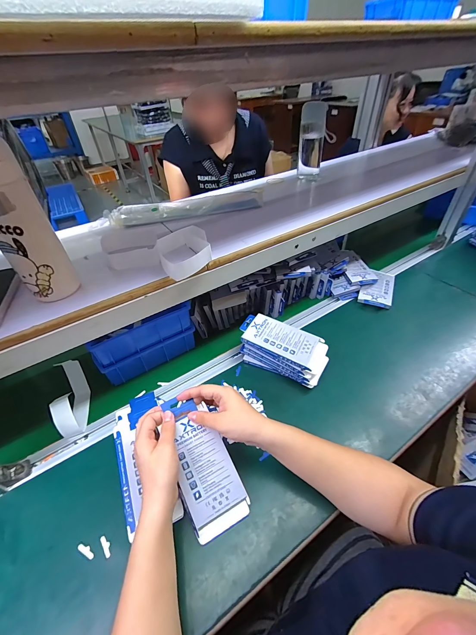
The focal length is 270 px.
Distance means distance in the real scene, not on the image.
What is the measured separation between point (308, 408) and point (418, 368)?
0.811ft

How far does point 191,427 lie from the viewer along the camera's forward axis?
1.349 ft

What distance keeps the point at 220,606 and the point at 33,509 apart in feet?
0.980

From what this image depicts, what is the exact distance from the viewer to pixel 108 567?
0.356m

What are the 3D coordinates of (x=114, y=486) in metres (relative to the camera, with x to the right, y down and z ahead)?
(-0.188, 0.258, 0.416)

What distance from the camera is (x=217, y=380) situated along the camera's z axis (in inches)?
21.82

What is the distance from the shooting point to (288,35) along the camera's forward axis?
28.1 cm

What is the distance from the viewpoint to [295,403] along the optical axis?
514 millimetres

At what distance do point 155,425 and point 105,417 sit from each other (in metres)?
0.164

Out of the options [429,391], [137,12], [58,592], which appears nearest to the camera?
[137,12]

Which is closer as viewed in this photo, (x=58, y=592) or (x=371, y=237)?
(x=58, y=592)

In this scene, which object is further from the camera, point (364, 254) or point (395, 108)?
point (364, 254)

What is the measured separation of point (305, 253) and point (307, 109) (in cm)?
34.9

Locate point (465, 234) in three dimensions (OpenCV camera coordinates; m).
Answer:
(0.749, -0.274, 0.896)

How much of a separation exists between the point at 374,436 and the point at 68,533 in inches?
18.99

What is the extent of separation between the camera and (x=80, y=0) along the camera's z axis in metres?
0.173

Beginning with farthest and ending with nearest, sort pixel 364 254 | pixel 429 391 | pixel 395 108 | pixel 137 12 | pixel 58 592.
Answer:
1. pixel 364 254
2. pixel 395 108
3. pixel 429 391
4. pixel 58 592
5. pixel 137 12

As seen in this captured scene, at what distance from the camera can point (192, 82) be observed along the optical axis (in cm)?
30.3

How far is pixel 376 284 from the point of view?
0.715 metres

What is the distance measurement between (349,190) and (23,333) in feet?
3.596

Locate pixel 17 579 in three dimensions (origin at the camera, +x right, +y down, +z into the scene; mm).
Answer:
(-280, 332, 346)

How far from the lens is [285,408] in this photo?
50.6 centimetres

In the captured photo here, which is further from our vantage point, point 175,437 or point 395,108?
point 395,108
